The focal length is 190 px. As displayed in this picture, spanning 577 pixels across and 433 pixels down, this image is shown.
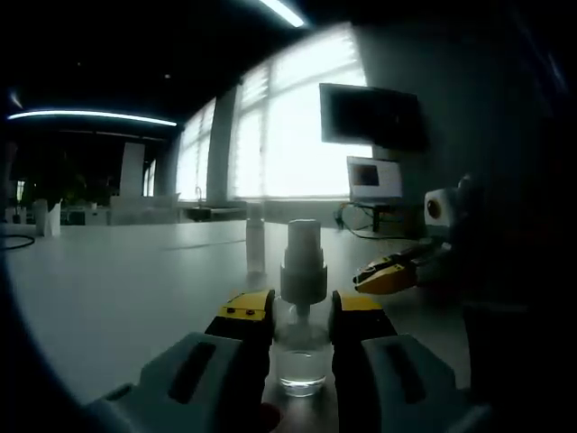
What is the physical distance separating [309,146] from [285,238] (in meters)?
1.129

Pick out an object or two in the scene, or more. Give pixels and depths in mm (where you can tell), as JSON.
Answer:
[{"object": "pump bottle", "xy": [303, 312], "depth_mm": 80}, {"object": "table", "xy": [108, 298]}]

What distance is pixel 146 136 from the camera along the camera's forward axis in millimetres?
3635

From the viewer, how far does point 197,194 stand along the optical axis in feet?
9.608

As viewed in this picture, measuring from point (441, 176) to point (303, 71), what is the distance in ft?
5.339

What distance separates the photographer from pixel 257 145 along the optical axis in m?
2.002

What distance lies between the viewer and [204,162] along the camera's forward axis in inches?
112.75

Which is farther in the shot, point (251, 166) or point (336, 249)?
point (251, 166)

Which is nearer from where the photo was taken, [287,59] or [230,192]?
[287,59]

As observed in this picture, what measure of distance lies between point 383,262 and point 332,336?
0.169 metres

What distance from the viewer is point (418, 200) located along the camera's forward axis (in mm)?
919

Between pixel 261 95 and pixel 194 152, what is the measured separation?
6.263 ft

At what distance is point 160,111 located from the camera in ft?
9.339

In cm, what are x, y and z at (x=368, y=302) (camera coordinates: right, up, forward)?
(3.9, -5.0, 8.6)

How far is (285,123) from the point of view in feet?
5.720

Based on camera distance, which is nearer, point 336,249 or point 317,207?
point 336,249

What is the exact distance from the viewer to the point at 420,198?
911 millimetres

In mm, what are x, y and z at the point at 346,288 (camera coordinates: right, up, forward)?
(73, -112, 244)
